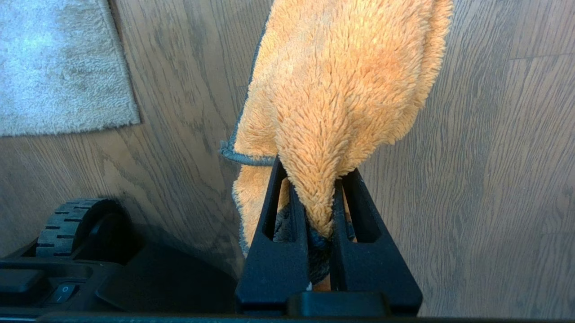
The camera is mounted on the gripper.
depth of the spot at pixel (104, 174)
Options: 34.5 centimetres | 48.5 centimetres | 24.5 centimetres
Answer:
48.5 centimetres
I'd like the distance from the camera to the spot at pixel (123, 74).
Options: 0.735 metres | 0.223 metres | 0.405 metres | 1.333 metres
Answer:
0.405 metres
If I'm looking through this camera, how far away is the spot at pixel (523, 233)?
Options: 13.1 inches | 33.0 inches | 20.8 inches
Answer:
20.8 inches
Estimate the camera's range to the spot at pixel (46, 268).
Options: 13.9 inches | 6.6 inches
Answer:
13.9 inches
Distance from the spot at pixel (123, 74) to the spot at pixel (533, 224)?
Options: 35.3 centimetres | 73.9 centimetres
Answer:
73.9 centimetres
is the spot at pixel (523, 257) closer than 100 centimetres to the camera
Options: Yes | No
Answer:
Yes
